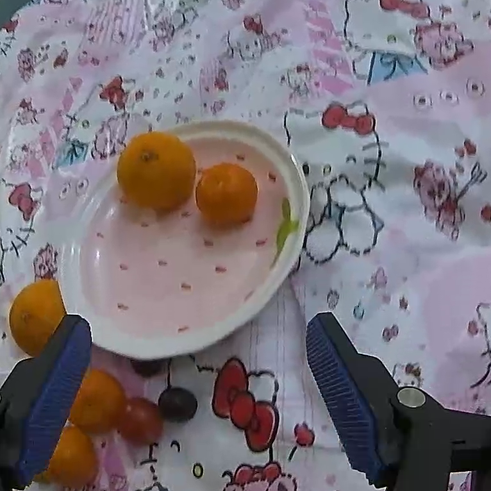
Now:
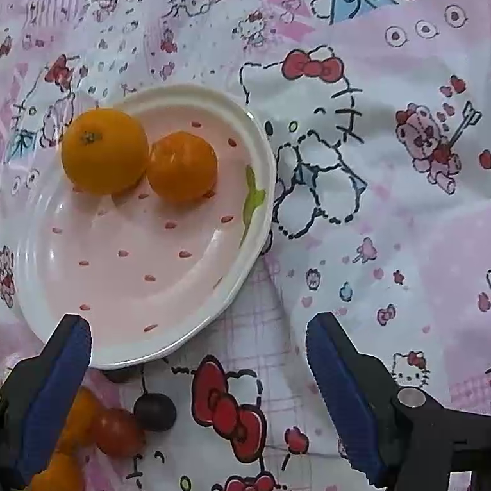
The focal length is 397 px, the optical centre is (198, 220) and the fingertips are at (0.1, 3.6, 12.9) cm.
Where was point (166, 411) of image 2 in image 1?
[187, 404]
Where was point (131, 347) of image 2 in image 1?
[161, 344]
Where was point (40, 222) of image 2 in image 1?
[86, 226]
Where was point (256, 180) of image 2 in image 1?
[290, 211]
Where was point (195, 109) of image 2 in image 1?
[241, 144]
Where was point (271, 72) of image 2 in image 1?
[312, 121]
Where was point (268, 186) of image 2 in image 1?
[301, 218]
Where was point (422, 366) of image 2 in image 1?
[417, 375]
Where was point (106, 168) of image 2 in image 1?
[155, 185]
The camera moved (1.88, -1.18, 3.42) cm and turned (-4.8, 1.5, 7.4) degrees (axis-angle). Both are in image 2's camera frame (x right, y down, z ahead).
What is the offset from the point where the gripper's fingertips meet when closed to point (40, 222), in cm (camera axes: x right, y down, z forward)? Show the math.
In image 1: (86, 226)
Lens distortion: too large to triangulate
Depth by eye ≈ 28.9 cm
Right of the camera ≈ -12.2 cm
Down from the camera ≈ 0.1 cm
Offset = (right, down, depth) − fingertips = (-12.2, 0.1, 28.9) − (0.1, 3.6, 12.9) = (-12.3, -3.5, 16.0) cm
Would closing now pinch that exact spot? no
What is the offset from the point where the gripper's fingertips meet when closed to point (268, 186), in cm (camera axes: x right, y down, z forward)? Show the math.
In image 1: (301, 218)
Lens distortion: too large to triangulate
Depth by eye ≈ 20.3 cm
Right of the camera = (x − centre x) × depth / focal length = (268 − 198) × 20.3 / 397 = 3.6 cm
Down from the camera = (y − centre y) × depth / focal length = (186 − 220) × 20.3 / 397 = -1.7 cm
Offset = (right, down, depth) − fingertips = (3.6, -1.7, 20.3) − (0.1, 3.6, 12.9) = (3.5, -5.3, 7.4) cm
Would closing now pinch that exact spot? no
